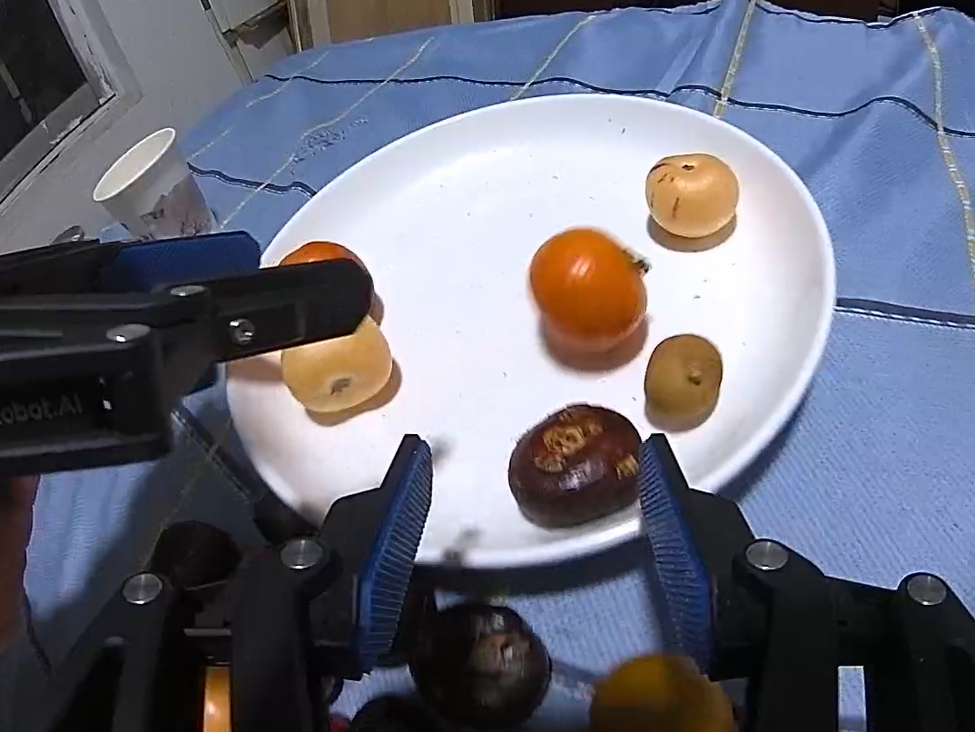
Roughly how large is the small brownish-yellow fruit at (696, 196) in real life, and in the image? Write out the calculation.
Real size ≈ 4.0 cm
Edge pixels: (645, 196), (738, 196)
Apparent size = 738 - 645 = 93 px
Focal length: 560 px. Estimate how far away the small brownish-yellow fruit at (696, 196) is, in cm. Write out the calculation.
Distance = focal length * real size / apparent size = 560 * 4.0 / 93 = 24.1 cm
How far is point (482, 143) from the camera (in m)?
0.309
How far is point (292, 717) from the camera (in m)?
0.043
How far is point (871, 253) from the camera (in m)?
0.223
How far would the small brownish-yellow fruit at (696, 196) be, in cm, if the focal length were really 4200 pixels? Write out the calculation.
Distance = focal length * real size / apparent size = 4200 * 4.0 / 93 = 180.6 cm
